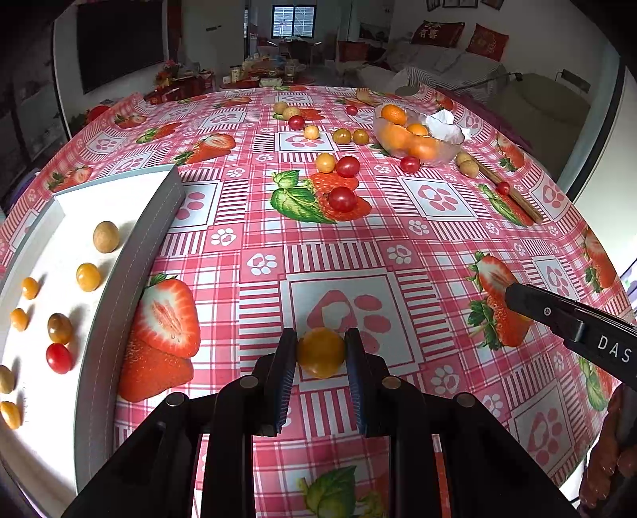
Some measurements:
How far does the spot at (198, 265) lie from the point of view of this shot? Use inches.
roughly 6.1 in
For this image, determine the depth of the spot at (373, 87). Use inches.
roughly 64.0 in
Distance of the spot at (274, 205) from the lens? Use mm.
roughly 197 mm
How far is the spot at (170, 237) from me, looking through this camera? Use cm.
roughly 16.7 cm
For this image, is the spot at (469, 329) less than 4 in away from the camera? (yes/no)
no
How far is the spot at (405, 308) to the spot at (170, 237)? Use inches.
roughly 7.1 in
